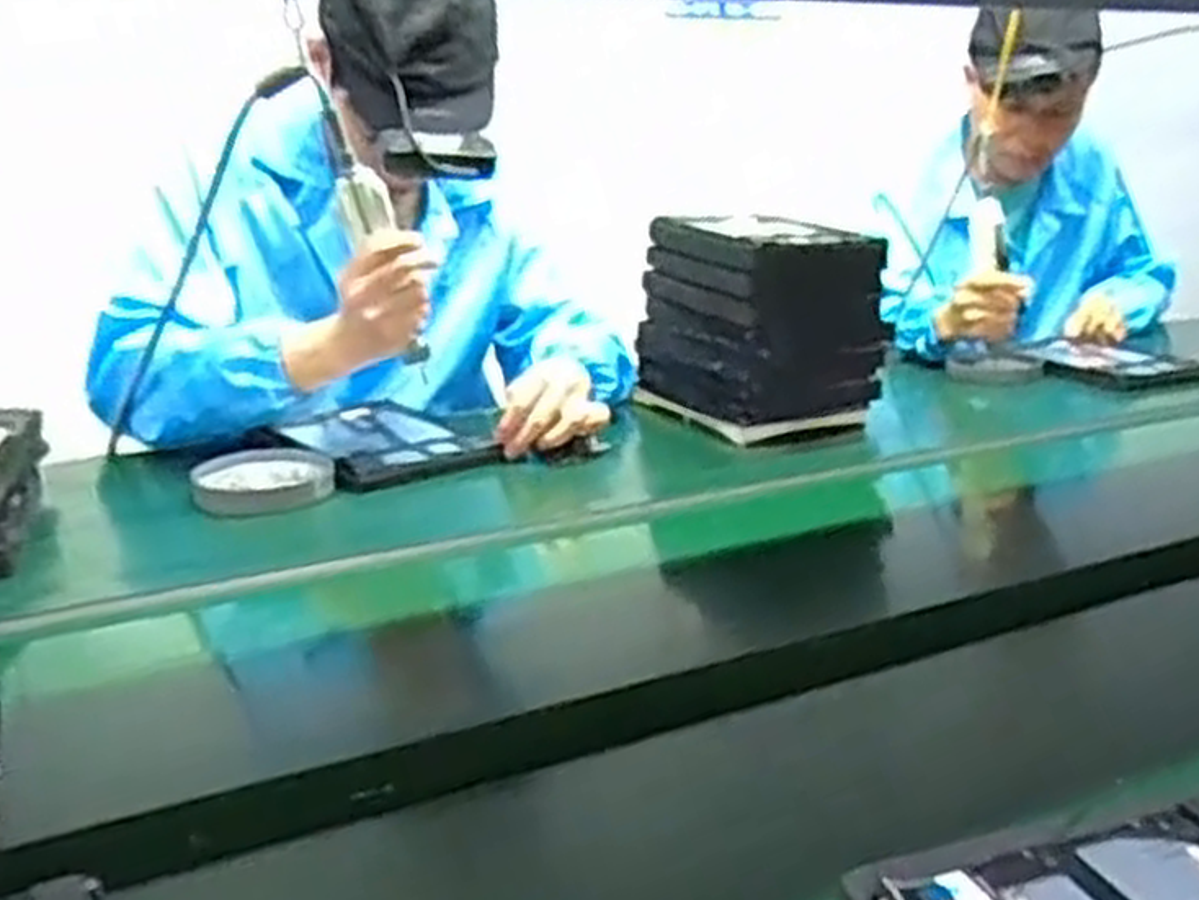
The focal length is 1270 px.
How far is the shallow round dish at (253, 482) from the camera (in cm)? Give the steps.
Endpoints: (189, 490), (334, 473)
Actual span ≈ 12.6 cm
Span in pixels = √((334 − 189)² + (490 − 473)²) = 146 px
Distance = focal length × actual span ÷ span in pixels = 1270 × 12.6 ÷ 146 = 109.6 cm
